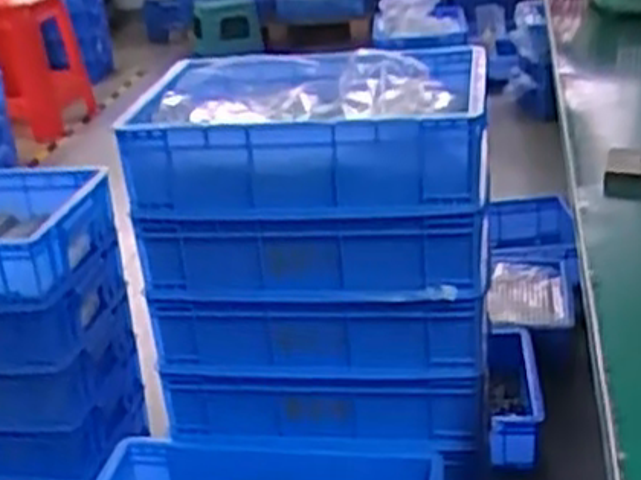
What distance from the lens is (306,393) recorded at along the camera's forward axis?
1216 mm

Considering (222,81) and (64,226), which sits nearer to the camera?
(222,81)

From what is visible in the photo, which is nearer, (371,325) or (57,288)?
(371,325)

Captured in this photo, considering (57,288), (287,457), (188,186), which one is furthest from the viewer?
(57,288)

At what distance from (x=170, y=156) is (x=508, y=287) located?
966mm

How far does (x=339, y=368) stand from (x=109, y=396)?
597mm

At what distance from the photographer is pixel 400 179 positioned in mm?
1064

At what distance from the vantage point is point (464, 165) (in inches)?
40.90

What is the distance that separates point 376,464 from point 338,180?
36.6 centimetres

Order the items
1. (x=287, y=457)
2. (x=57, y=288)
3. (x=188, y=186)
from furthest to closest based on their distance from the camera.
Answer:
(x=57, y=288) → (x=287, y=457) → (x=188, y=186)

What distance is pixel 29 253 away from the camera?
139.9cm

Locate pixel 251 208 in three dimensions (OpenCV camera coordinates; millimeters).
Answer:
(-77, -35, 1120)

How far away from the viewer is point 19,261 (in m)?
1.397

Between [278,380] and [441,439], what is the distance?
0.209 metres

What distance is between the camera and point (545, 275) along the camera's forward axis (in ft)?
6.186

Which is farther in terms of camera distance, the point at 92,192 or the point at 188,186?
the point at 92,192

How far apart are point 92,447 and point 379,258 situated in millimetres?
645

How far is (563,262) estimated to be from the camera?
1879 millimetres

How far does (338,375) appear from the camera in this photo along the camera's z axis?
119.5 cm

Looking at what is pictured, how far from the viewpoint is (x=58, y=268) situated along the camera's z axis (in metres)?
1.433

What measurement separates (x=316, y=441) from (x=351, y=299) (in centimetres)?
19.9

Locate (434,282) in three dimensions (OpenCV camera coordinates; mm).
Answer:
(126, 47, 1119)

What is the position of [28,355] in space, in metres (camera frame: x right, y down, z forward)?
(-0.425, 0.168, 1.449)
